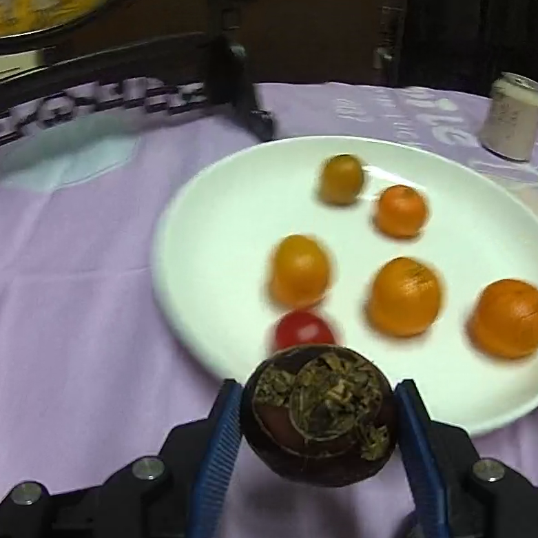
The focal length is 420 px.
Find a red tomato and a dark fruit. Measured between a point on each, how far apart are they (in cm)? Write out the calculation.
Red tomato: pixel (299, 326), depth ≈ 18.6 cm
Dark fruit: pixel (318, 414), depth ≈ 10.1 cm
Offset across the image ≈ 1.5 cm
Depth offset = 18.6 - 10.1 = 8.5 cm
Straight-line distance = sqrt(offset across the image^2 + depth offset^2) = sqrt(1.5^2 + 8.5^2) = 8.6 cm
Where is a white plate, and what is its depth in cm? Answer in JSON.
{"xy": [219, 230], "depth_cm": 26.2}
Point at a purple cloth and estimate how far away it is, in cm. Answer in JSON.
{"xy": [24, 352], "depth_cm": 19.2}
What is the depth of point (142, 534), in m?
0.056
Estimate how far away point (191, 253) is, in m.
0.233
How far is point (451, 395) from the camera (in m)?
0.201
